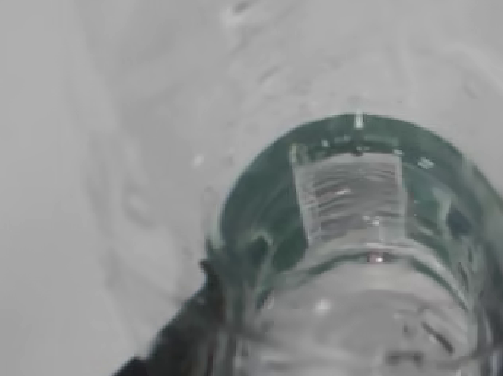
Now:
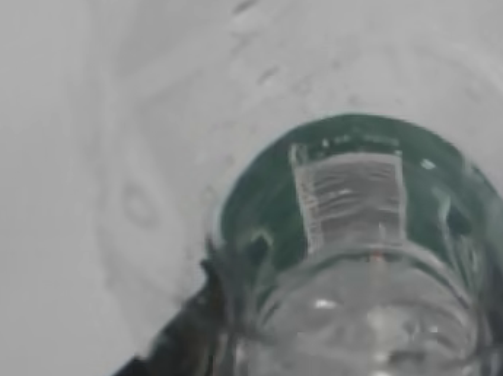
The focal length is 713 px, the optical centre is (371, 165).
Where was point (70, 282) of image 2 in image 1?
[91, 332]
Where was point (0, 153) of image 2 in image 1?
[19, 220]
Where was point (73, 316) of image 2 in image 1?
[96, 362]
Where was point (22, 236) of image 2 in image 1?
[46, 294]
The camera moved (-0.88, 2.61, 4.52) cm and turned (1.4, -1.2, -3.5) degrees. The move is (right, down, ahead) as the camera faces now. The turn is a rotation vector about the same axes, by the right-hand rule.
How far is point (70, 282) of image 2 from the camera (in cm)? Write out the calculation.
In image 1: (91, 332)
Lens distortion: small
Corrected for the turn = (91, 332) rotated by (-1.4, 1.2, 3.5) degrees = (96, 332)
Shift in y = 332 - 282 = 50 px
Pixels from centre = 332 - 165 = 167 px
Depth = (focal length × move down - pixels from centre × move ahead) / shift = (713 × 2.61 - 167 × 4.52) / 50 = (1860.93 - 754.84) / 50 = 1106.09 / 50 = 22.1 cm
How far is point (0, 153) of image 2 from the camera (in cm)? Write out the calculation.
In image 1: (19, 220)
Lens distortion: small
Corrected for the turn = (19, 220) rotated by (-1.4, 1.2, 3.5) degrees = (34, 216)
Shift in y = 216 - 153 = 63 px
Pixels from centre = 216 - 165 = 51 px
Depth = (focal length × move down - pixels from centre × move ahead) / shift = (713 × 2.61 - 51 × 4.52) / 63 = (1860.93 - 230.52) / 63 = 1630.41 / 63 = 25.9 cm
